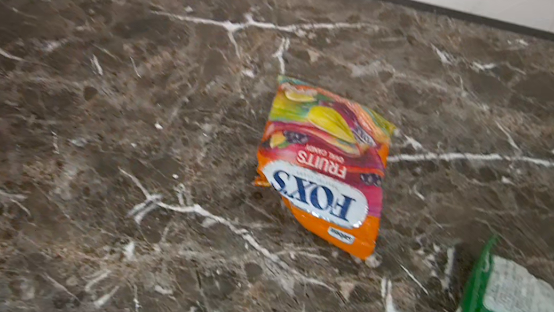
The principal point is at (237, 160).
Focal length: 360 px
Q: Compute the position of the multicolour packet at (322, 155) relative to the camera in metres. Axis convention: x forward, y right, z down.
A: (0.321, 0.072, -0.007)
